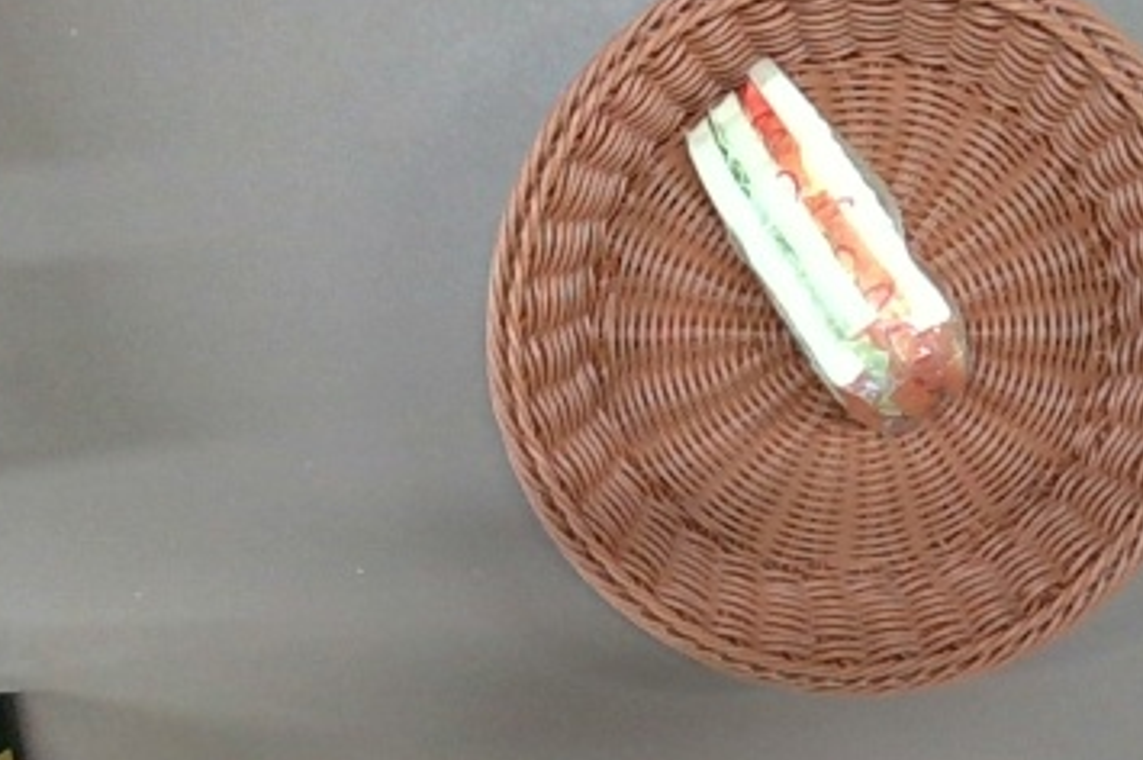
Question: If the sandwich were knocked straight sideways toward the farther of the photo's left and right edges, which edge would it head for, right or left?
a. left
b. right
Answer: a

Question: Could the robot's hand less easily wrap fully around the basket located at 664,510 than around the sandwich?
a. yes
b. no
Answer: a

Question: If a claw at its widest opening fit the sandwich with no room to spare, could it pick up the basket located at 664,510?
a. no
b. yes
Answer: a

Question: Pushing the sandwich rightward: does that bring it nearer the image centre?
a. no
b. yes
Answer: a

